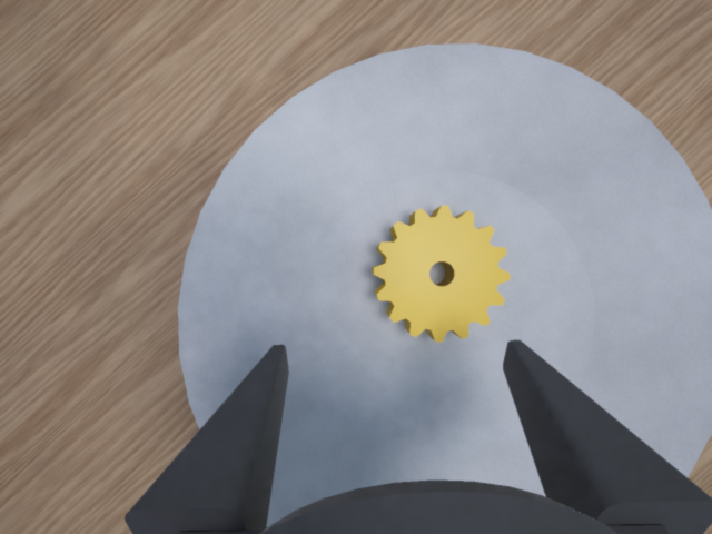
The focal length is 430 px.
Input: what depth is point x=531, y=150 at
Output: Approx. 0.183 m
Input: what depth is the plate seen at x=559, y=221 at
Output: Approx. 0.189 m
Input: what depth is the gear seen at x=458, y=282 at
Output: Approx. 0.171 m
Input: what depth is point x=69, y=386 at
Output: Approx. 0.192 m
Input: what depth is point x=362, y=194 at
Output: Approx. 0.187 m
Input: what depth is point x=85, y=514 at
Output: Approx. 0.192 m
